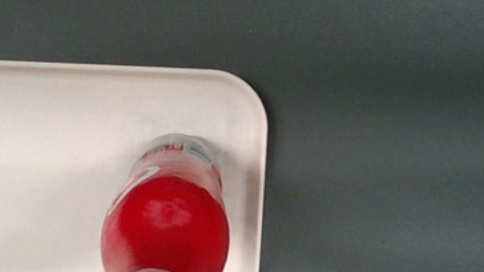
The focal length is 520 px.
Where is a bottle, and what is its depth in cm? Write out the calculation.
Position in the image: (163, 240)
Edge pixels: (103, 264), (222, 267)
Size in pixels = sqrt((222 - 103)^2 + (267 - 264)^2) = 119 px
Real size ≈ 4.1 cm
Depth = focal length * real size / size in pixels = 520 * 4.1 / 119 = 17.9 cm
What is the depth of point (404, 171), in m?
0.316
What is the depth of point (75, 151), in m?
0.321
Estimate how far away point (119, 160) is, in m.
0.320
